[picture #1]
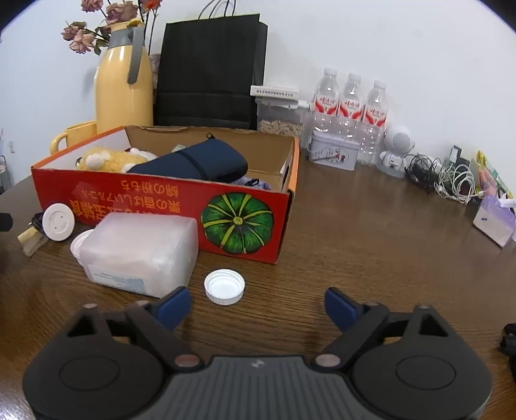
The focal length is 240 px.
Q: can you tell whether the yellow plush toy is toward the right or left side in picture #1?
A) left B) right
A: A
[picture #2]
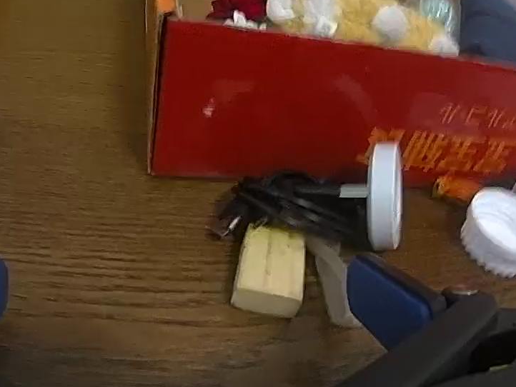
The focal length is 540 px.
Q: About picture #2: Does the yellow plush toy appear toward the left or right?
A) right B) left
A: A
